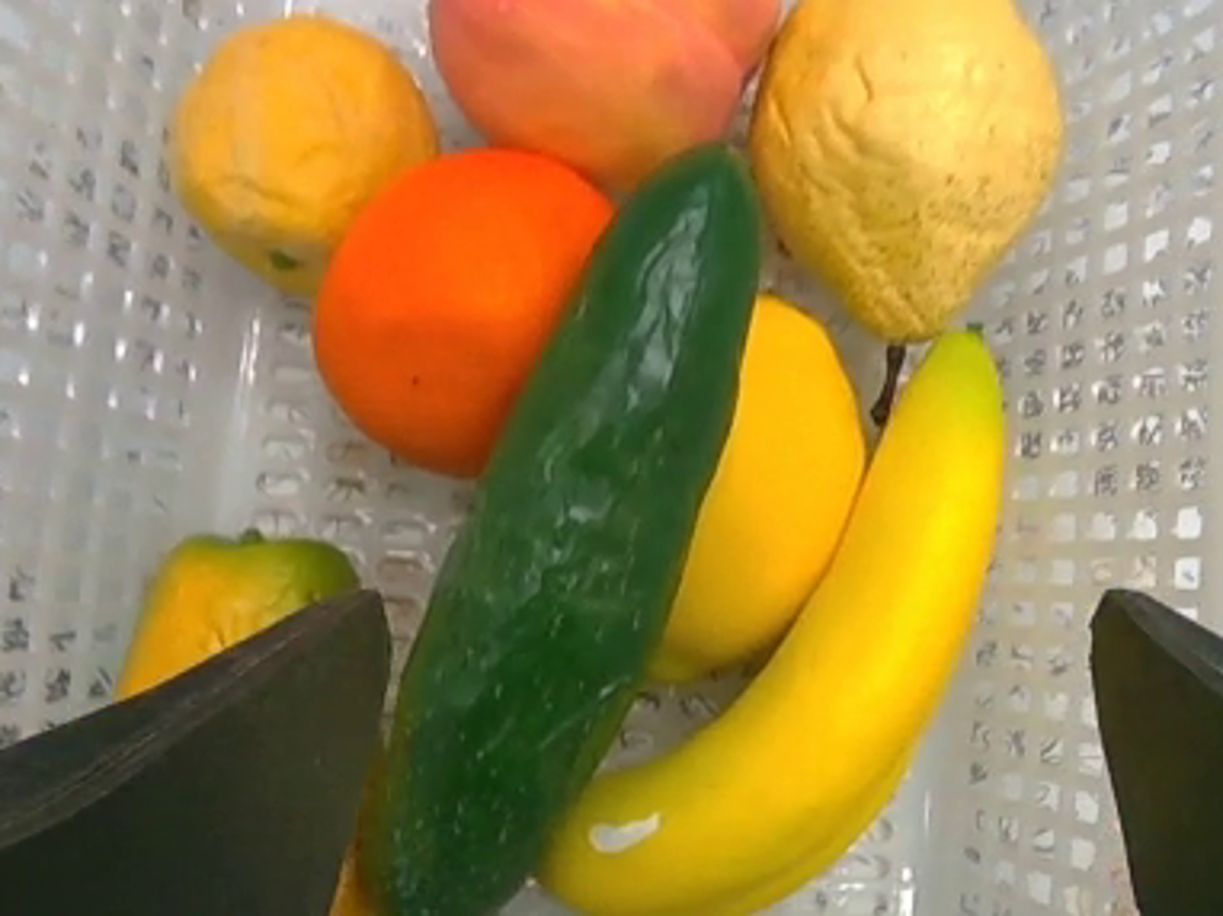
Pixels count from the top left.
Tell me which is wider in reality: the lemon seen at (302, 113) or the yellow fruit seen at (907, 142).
The yellow fruit.
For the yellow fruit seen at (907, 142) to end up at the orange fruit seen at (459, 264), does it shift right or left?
Left.
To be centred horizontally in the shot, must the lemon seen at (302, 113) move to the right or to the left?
Right.
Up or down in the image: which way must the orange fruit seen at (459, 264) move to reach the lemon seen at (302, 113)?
Up.
